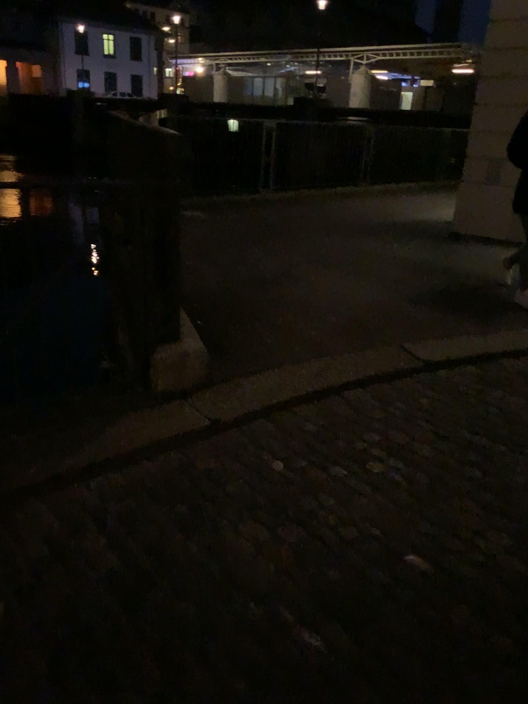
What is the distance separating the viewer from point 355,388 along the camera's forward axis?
3107 mm

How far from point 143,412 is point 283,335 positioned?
121 centimetres

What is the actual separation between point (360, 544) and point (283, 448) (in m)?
0.68

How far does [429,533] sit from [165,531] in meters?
0.91

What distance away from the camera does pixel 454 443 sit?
2.59 m

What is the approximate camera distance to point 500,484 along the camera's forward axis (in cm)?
228

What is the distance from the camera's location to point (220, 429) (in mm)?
2674

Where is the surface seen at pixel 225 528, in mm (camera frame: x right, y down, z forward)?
(-131, 641, 2025)

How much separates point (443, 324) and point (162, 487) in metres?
2.45

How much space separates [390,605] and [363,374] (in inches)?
65.5

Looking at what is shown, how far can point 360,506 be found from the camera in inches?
85.0

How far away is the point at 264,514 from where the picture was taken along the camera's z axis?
211 centimetres

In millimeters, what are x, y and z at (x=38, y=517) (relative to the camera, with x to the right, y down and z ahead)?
(-798, 614, 2062)

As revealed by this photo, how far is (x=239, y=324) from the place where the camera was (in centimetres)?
375

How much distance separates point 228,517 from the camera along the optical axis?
209cm

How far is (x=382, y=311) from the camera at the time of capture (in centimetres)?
417

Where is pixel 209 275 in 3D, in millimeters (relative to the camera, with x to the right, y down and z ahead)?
(-435, -560, 4684)
